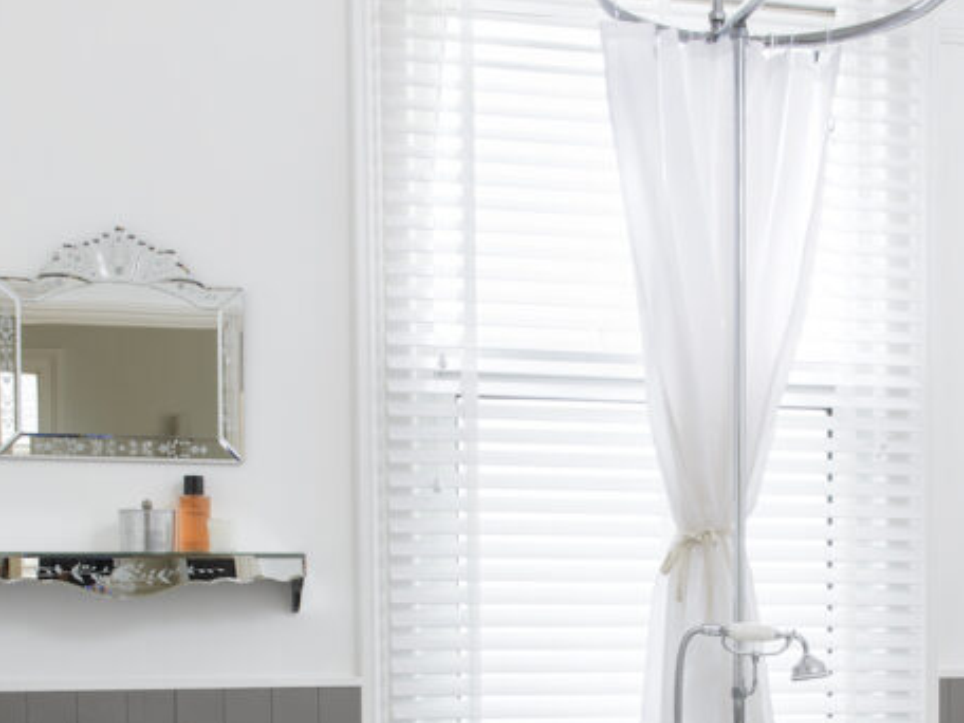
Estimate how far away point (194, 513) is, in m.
3.092
